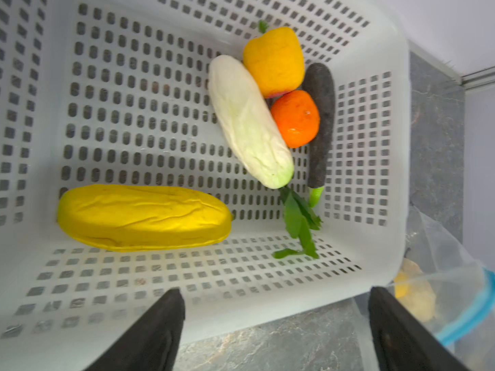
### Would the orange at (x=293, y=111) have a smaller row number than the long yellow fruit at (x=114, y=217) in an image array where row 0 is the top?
yes

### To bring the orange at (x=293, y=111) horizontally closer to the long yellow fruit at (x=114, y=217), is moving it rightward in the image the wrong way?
yes

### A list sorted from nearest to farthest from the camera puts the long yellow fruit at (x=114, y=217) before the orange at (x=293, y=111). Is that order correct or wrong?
correct

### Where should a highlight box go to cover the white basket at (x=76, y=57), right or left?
left

